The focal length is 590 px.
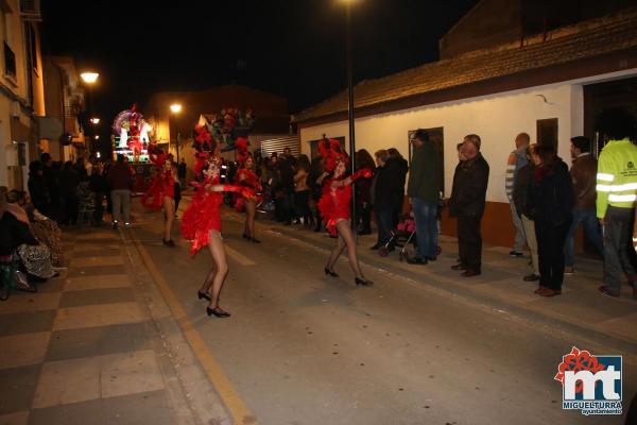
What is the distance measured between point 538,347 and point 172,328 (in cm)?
389

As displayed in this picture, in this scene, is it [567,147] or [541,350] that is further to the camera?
[567,147]

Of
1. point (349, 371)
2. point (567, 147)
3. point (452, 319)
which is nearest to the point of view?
point (349, 371)

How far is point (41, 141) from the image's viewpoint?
23.2 metres

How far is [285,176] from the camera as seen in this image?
52.2ft

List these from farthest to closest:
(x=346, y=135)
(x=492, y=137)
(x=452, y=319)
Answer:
1. (x=346, y=135)
2. (x=492, y=137)
3. (x=452, y=319)

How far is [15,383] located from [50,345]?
97cm

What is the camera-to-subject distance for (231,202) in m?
23.1

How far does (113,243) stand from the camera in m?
13.4

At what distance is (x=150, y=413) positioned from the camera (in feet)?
14.5

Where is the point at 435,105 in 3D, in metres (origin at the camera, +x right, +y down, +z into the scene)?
(2.66, -2.42, 13.40)

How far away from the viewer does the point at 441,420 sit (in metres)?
4.26

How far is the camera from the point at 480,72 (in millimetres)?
11938

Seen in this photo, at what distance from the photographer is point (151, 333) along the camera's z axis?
21.1ft

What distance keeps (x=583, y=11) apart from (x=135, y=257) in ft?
52.6

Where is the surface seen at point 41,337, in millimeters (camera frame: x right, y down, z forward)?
(-2933, 1323, 6258)

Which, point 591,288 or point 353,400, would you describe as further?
point 591,288

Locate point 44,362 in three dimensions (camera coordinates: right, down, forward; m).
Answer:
(-2.56, 1.40, 5.51)

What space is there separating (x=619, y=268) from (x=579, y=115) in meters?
3.65

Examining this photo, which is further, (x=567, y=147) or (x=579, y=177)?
(x=567, y=147)

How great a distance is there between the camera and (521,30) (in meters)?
19.8

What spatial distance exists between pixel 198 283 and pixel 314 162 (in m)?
5.90

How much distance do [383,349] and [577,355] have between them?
179 centimetres
